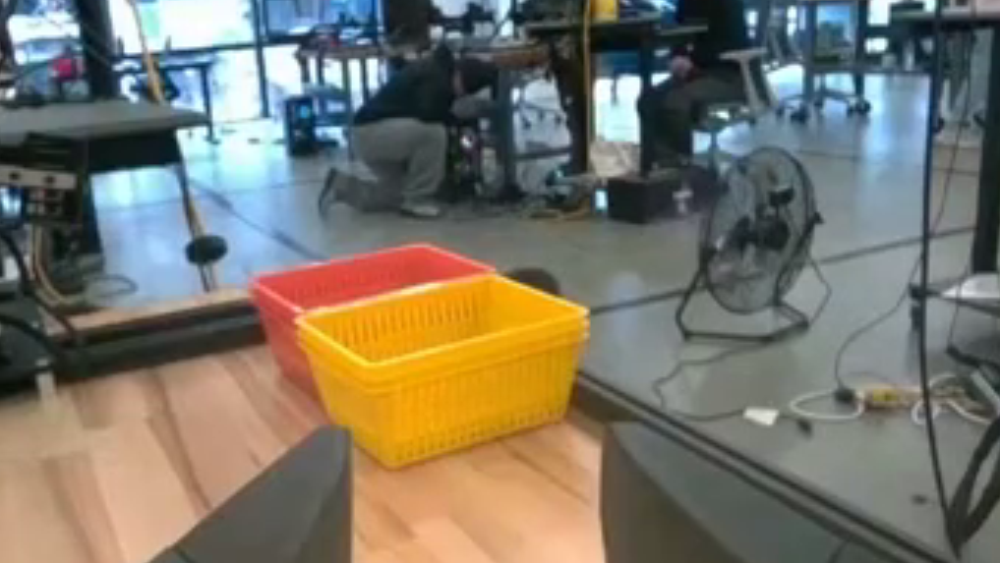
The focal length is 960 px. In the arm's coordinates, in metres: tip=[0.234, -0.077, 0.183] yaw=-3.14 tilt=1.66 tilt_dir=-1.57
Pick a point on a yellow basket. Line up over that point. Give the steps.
Yellow basket: at (443, 358)
Spot straight below the gripper: below the picture
Offset right in the picture ≈ 0.009 m
Offset up in the picture ≈ 0.407 m
Picture right, in the arm's axes = (cos(yaw), sin(yaw)) = (cos(-3.14), sin(-3.14)) = (-1.000, -0.002)
Picture up, in the arm's axes = (-sin(yaw), cos(yaw)) = (0.002, -1.000)
Move = offset right * picture right + offset up * picture up = 0.009 * (-1.000, -0.002) + 0.407 * (0.002, -1.000) = (-0.008, -0.407) m
Goal = tip + move = (0.234, -0.077) + (-0.008, -0.407) = (0.226, -0.484) m
Length of the move = sqrt((-0.008)^2 + (-0.407)^2) = 0.407 m
Lined up to begin with (within 0.02 m)? 0.407 >= 0.02, so no
